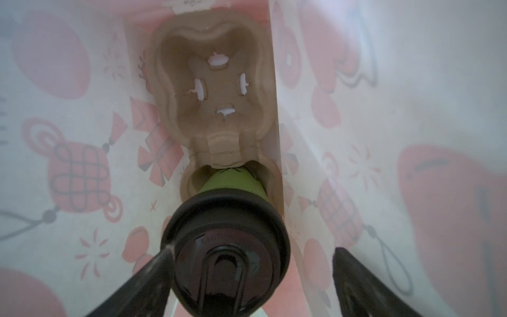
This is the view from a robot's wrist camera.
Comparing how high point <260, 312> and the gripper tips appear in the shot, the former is lower.
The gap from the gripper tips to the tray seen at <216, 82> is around 0.149 meters.
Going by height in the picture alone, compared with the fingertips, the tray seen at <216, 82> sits higher.
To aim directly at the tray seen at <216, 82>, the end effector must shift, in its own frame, up.
